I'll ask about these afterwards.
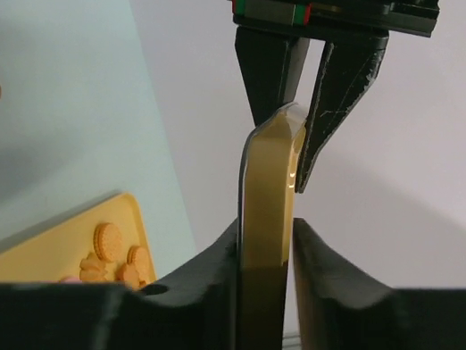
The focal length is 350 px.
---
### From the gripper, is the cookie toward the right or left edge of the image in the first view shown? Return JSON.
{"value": "left"}

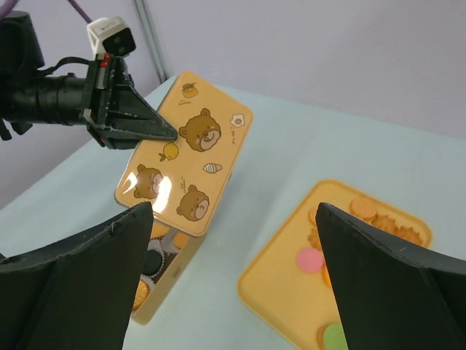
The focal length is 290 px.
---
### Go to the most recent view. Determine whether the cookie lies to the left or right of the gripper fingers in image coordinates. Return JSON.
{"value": "right"}

